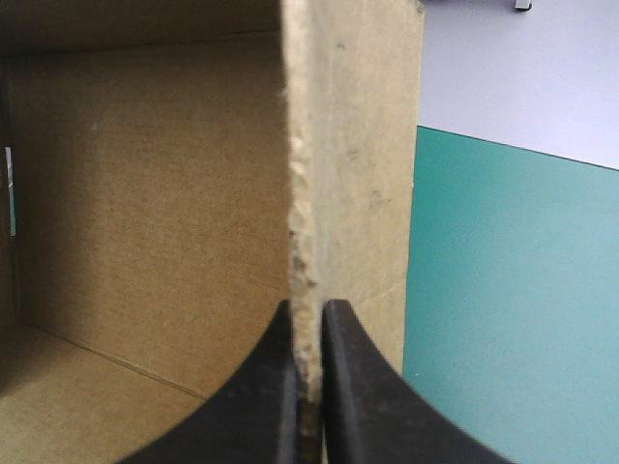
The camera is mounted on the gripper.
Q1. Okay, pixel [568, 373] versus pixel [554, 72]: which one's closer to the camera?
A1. Pretty sure it's pixel [568, 373].

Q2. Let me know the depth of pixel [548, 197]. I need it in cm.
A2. That's 47.3 centimeters.

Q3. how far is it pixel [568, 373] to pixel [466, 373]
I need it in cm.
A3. I get 7.7 centimeters.

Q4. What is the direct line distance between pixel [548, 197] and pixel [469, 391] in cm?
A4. About 20.6 centimeters, straight-line.

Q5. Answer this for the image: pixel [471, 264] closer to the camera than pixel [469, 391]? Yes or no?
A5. No

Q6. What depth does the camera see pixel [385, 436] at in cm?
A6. Maybe 6.6 centimeters.

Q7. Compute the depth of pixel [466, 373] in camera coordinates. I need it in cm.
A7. Approximately 40.3 centimeters.

